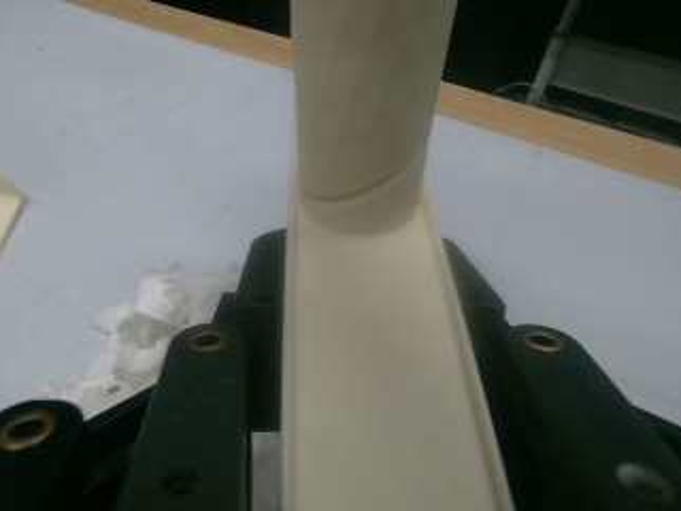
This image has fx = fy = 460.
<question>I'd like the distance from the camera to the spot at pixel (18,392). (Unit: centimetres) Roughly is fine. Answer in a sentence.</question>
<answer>The distance between the lens and the spot at pixel (18,392) is 14 cm.</answer>
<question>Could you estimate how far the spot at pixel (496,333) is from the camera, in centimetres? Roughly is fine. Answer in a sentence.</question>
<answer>The spot at pixel (496,333) appears at a camera distance of 8 cm.</answer>
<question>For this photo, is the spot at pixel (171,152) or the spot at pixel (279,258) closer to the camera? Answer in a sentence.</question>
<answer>In the comparison between the spot at pixel (171,152) and the spot at pixel (279,258), the closer to the camera is the spot at pixel (279,258).</answer>
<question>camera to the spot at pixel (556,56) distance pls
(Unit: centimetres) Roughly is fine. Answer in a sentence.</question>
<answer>The image puts the spot at pixel (556,56) at a depth of 137 cm.</answer>
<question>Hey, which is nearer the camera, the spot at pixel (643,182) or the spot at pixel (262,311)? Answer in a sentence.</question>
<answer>In this photo, of the spot at pixel (643,182) and the spot at pixel (262,311), the one closer to the camera is the spot at pixel (262,311).</answer>
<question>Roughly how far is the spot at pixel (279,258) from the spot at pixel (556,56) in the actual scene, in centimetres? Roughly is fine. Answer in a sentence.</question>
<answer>distance from the spot at pixel (279,258) to the spot at pixel (556,56) is roughly 154 cm</answer>
